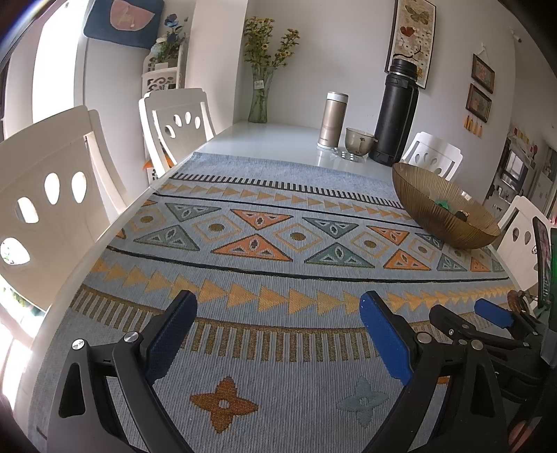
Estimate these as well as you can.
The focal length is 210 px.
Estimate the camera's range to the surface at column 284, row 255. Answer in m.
0.226 m

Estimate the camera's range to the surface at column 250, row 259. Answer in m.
0.215 m

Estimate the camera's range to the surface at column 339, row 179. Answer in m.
0.425 m

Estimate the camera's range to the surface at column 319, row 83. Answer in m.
0.823 m

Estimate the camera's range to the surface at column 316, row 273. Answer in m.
0.211 m

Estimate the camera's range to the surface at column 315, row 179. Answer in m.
0.409 m

